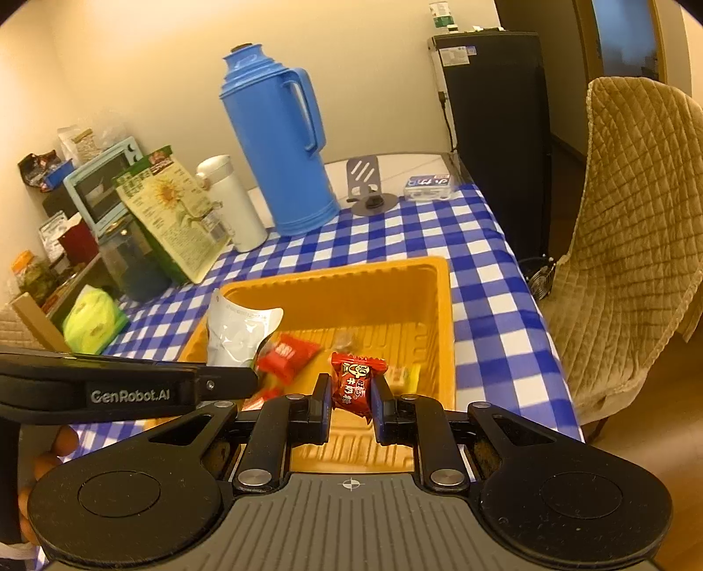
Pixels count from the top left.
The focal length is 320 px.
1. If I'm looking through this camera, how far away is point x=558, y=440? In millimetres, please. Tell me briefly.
In this image, the depth of point x=558, y=440 is roughly 63 millimetres.
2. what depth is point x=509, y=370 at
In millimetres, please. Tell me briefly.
In this image, the depth of point x=509, y=370 is roughly 272 millimetres.
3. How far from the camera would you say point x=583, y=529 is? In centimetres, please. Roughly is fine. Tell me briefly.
Seen from the camera, point x=583, y=529 lies at a depth of 3 centimetres.
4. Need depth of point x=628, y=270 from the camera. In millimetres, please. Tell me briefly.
Relative to the camera, point x=628, y=270 sits at a depth of 521 millimetres.
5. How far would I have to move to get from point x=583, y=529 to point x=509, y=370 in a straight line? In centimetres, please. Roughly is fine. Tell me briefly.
The distance from point x=583, y=529 to point x=509, y=370 is 26 centimetres.
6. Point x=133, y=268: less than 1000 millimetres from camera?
Yes
